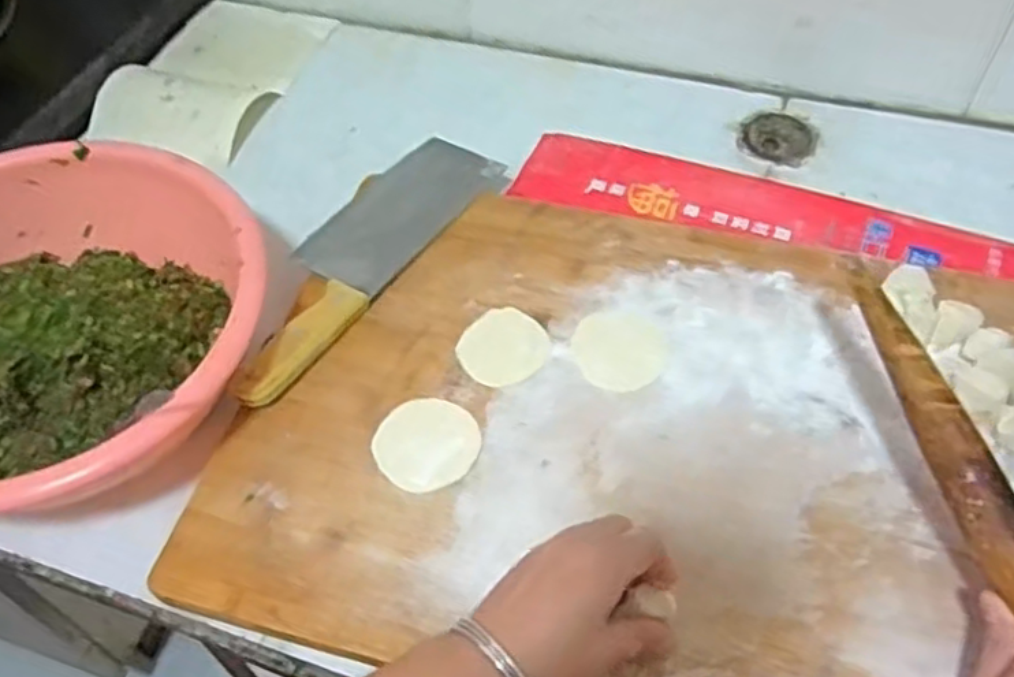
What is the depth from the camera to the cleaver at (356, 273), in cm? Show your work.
Edges: (238, 398), (493, 159)
Real size across the view ≈ 25.6 cm
Size in pixels = sqrt((493 - 238)^2 + (398 - 159)^2) = 349 px
Focal length ≈ 830 px
Depth = focal length * real size / size in pixels = 830 * 25.6 / 349 = 60.9 cm
